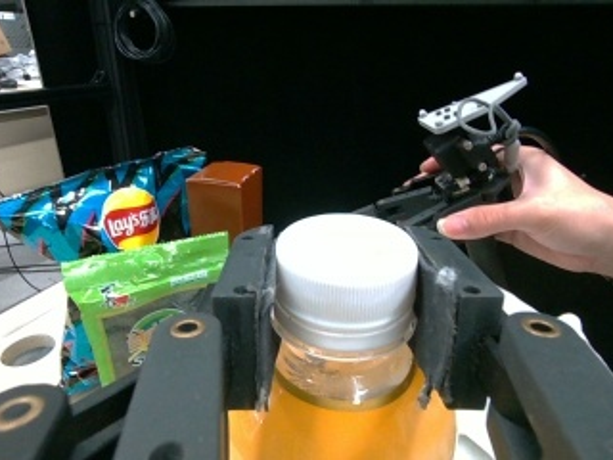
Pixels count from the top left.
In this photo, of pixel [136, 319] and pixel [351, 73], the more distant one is pixel [351, 73].
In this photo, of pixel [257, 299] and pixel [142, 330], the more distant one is pixel [142, 330].
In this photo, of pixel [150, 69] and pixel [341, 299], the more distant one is pixel [150, 69].
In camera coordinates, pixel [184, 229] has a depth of 38.2 centimeters.
